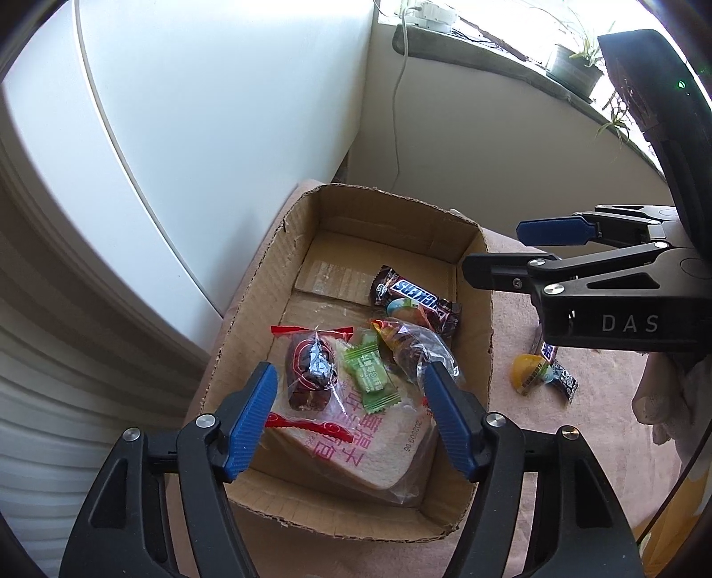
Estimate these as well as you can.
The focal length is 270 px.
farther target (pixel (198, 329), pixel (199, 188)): Pixel (198, 329).
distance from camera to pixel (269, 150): 23.6 cm.
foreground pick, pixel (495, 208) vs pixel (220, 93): Pixel (220, 93).
